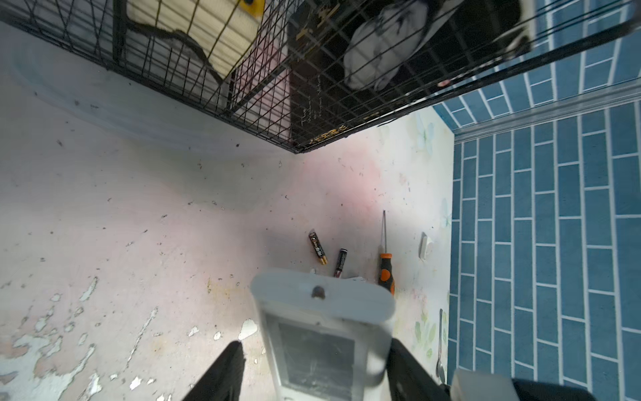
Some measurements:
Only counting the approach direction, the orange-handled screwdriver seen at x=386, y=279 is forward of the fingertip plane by 24.2 cm.
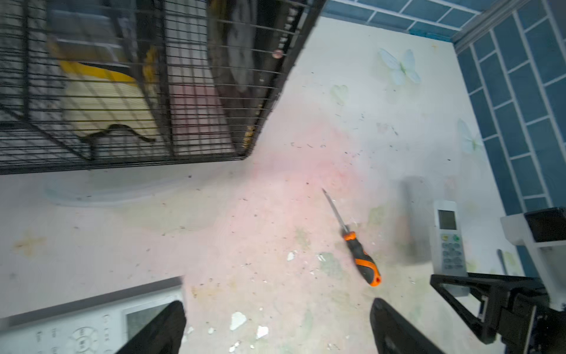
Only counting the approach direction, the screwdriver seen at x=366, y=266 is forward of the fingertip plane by 15.1 cm.
